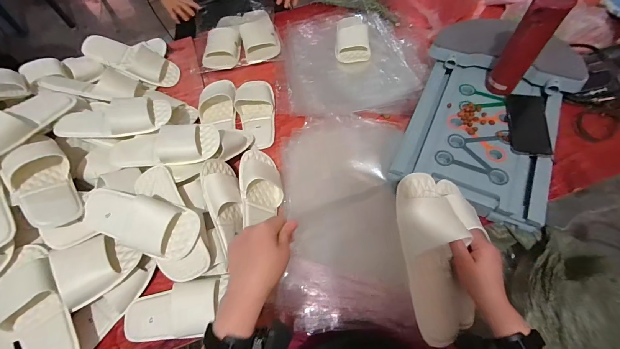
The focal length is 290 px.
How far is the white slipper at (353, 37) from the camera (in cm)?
87.2
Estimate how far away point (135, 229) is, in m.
0.499
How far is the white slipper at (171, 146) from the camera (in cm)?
60.6
